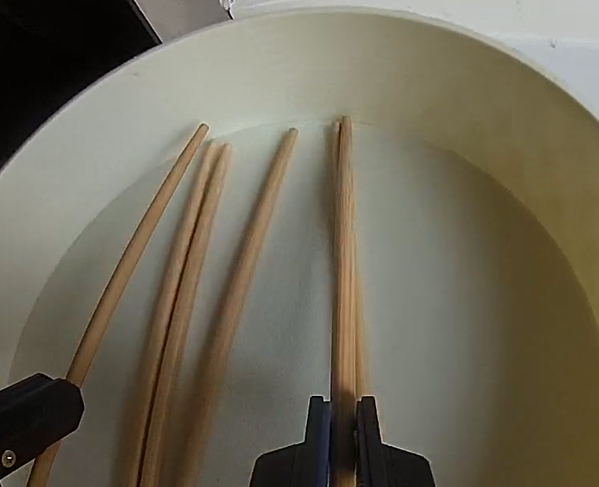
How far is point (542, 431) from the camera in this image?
125 millimetres

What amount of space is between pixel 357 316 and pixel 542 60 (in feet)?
0.612

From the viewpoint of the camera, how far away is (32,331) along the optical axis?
211 millimetres

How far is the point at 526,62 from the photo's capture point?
4.94 inches

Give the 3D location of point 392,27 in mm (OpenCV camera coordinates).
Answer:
(31, -77, 156)

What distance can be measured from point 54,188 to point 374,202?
0.151 metres

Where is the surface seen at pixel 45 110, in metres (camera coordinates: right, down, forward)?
(-0.165, -0.089, 0.274)

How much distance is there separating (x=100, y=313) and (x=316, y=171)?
0.350 feet

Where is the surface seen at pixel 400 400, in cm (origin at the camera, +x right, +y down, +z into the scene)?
(3.2, 4.9, 14.4)

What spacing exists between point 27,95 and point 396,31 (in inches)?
9.18

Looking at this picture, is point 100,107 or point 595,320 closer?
point 595,320

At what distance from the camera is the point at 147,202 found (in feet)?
0.736

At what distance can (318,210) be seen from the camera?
7.44 inches

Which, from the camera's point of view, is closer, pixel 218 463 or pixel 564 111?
pixel 564 111

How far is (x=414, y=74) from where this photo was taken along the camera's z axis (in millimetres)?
165

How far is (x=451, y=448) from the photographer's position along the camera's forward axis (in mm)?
132

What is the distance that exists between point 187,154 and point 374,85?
90mm

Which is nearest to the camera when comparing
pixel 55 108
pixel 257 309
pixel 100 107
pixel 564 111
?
pixel 564 111

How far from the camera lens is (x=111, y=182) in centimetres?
22.8

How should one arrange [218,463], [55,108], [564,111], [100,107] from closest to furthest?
[564,111]
[218,463]
[100,107]
[55,108]

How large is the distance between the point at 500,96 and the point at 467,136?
0.091ft

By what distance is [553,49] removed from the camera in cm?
23.2
